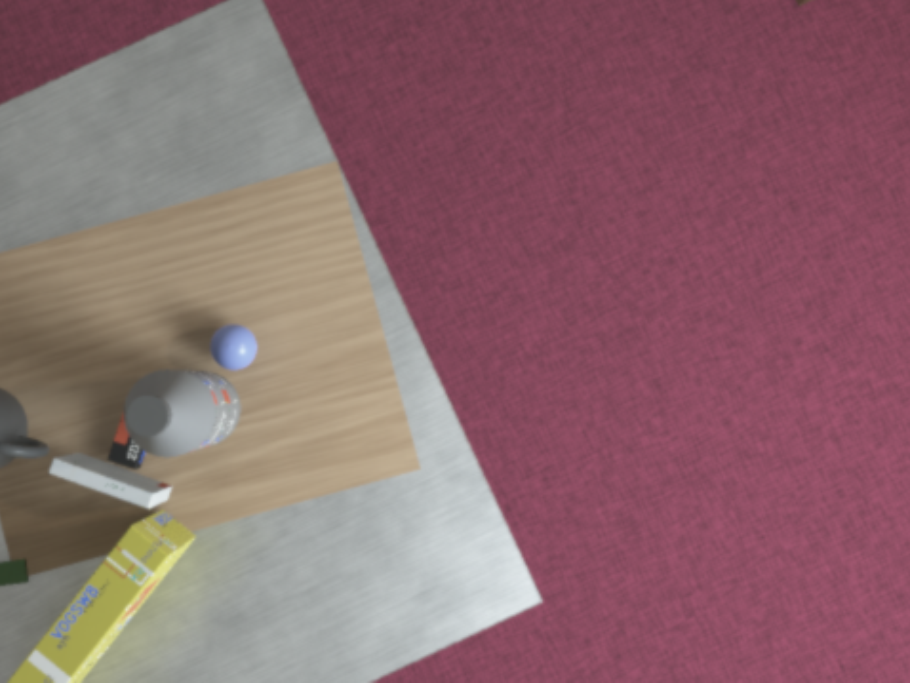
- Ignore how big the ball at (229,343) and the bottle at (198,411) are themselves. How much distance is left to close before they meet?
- 0.9 cm
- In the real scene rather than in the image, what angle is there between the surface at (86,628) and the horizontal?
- 0°
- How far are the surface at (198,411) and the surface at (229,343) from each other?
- 13.1 cm
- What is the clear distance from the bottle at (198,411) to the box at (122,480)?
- 4.1 cm
